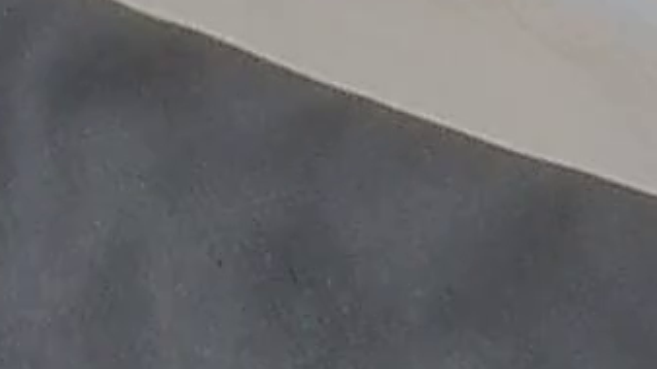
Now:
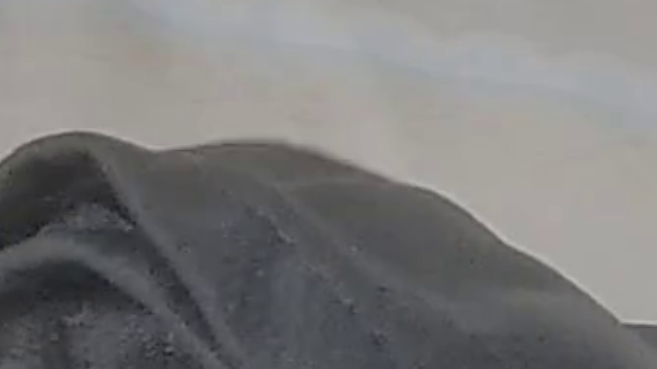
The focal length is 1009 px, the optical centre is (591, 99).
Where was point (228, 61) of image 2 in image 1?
out of view
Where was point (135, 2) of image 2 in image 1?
out of view
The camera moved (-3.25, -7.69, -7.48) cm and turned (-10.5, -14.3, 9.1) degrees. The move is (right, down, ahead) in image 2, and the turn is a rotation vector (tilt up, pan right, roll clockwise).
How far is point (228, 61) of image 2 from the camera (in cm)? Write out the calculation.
Match in image 1: out of view, so can't triangulate
Depth by eye: about 24.2 cm
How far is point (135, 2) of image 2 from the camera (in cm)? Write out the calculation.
Match in image 1: out of view, so can't triangulate
Depth by eye: about 24.5 cm
